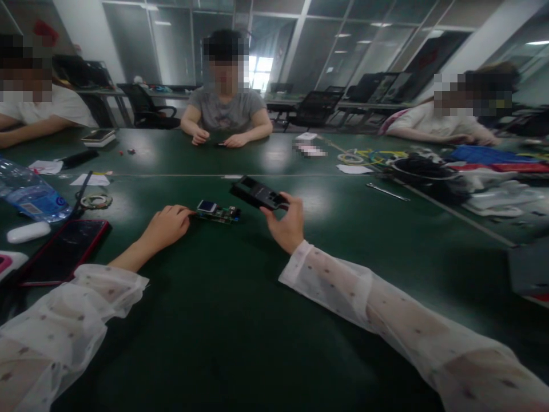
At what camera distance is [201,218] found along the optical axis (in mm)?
382

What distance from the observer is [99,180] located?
429 millimetres

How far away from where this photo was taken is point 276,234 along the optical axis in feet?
1.133

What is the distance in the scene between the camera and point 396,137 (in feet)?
4.902

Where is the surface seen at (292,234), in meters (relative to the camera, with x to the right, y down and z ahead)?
(0.029, 0.067, 0.339)

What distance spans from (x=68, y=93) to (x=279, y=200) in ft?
4.799

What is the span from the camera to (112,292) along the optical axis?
0.597ft

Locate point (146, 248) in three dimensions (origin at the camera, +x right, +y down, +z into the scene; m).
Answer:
(-0.214, 0.097, 0.254)

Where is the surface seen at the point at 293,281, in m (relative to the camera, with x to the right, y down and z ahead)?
(0.027, 0.160, 0.305)

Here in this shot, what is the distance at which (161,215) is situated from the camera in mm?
324

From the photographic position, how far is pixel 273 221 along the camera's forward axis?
35.3 centimetres

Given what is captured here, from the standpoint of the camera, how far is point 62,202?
27.9cm

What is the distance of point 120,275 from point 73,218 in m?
0.264

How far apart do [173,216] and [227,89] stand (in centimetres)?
104.2

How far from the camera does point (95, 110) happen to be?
75.46 inches
